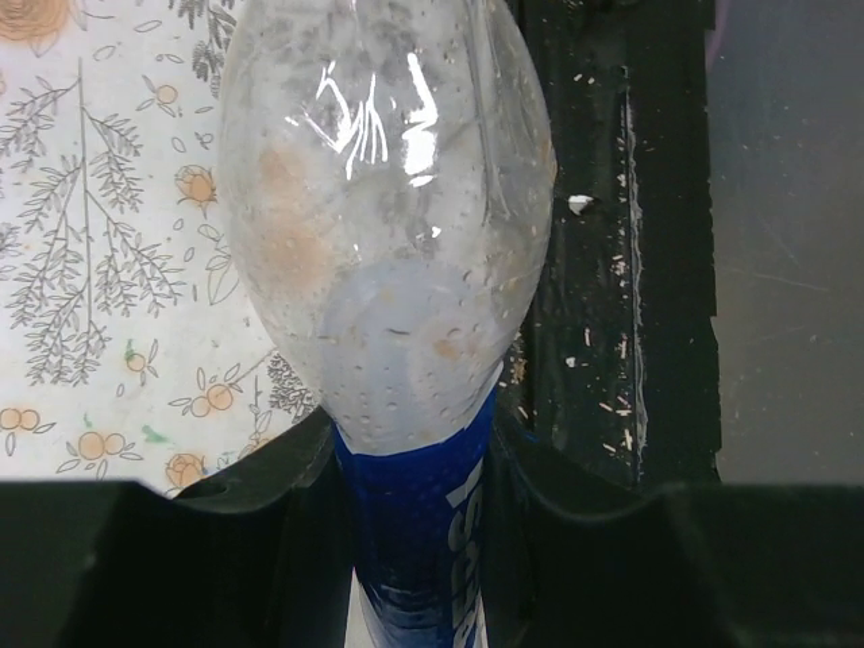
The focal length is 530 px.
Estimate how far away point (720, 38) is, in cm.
32.9
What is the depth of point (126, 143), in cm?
25.3
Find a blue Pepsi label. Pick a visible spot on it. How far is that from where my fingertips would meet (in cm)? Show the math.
Where the fingertips would meet: pixel (416, 393), depth ≈ 14.9 cm
Blue Pepsi label: pixel (419, 498), depth ≈ 8.9 cm
Ahead = object depth − fingertip depth = 8.9 − 14.9 = -6.0 cm
Right of the fingertips ≈ 0.1 cm
Down from the fingertips ≈ 1.0 cm
Distance = √(ahead² + right² + down²) = √((-6.0)² + 0.1² + 1.0²) = 6.1 cm
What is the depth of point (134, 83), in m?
0.255
